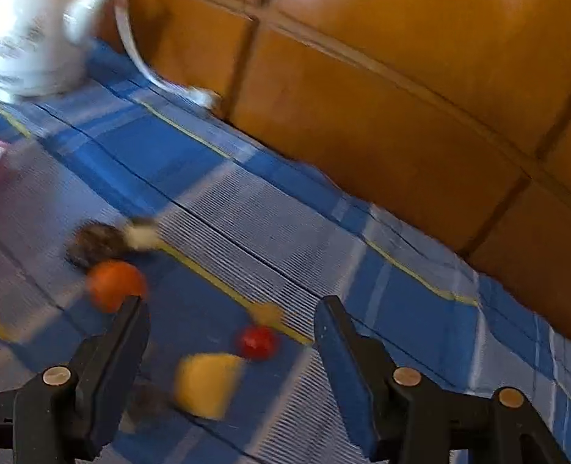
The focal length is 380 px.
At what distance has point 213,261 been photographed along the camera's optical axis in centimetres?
32.5

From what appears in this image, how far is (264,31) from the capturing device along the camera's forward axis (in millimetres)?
422

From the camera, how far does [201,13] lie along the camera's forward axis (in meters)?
0.430

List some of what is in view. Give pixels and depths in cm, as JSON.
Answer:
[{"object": "yellow wedge", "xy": [206, 387], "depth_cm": 22.5}]

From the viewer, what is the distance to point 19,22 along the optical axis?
0.972ft

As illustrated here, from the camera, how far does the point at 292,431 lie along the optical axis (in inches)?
9.62

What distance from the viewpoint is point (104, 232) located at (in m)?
0.266

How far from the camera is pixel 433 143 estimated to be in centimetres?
42.4

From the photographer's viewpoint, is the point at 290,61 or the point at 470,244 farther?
the point at 470,244

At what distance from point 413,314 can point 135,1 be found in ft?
1.824

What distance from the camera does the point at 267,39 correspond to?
427 millimetres

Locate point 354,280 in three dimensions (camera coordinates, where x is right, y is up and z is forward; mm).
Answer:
(70, -49, 373)

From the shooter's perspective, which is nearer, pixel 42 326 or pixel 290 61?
pixel 42 326

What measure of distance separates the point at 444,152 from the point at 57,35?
485 millimetres

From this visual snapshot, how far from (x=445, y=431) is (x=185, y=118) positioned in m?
0.466

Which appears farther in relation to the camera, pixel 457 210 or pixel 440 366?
pixel 457 210

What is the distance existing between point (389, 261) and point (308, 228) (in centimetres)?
10.2

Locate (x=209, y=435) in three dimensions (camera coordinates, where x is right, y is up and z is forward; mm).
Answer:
(-46, -138, 222)
